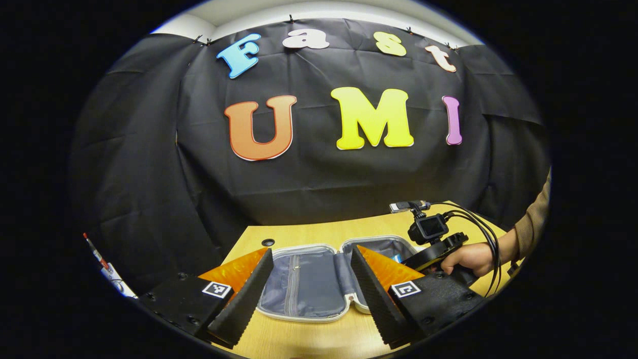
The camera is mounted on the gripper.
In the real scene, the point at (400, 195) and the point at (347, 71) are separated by 638 mm, point to point.
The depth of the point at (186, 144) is 535 mm.
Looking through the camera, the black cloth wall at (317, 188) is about 620 mm away.
